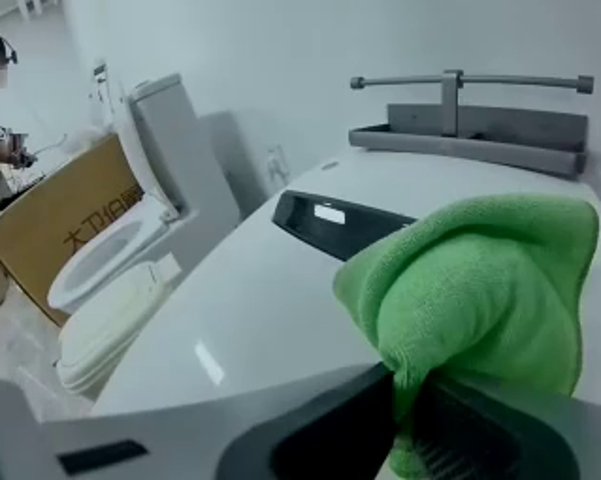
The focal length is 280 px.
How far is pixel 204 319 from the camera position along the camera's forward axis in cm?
28.9

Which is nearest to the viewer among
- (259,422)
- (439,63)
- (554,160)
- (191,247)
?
(259,422)

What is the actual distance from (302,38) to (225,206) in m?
0.510

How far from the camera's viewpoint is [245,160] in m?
0.876

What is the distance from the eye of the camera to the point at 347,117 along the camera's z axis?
47.5 centimetres

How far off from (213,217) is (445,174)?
2.285 ft

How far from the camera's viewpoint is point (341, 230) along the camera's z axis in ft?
0.843

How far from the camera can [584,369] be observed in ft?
0.312

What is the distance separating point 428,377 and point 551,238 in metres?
0.074

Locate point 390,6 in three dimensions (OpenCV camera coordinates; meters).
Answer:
(0.093, -0.306, 0.296)

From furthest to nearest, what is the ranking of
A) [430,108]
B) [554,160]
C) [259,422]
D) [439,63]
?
[430,108]
[439,63]
[554,160]
[259,422]

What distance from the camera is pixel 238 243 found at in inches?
13.89

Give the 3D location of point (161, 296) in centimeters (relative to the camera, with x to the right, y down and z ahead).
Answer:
(-25.5, 9.9, 53.2)

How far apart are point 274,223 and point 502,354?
0.287 m

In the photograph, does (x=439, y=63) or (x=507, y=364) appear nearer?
(x=507, y=364)

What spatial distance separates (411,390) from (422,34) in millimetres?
388

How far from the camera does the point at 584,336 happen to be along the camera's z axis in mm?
105

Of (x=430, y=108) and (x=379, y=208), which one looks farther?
(x=430, y=108)

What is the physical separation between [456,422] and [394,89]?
423 millimetres

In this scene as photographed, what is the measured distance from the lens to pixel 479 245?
0.299 feet

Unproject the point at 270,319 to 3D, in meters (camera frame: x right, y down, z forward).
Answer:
(-0.027, 0.066, 0.245)

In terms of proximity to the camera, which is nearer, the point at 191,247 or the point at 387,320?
the point at 387,320

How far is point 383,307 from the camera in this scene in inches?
4.12
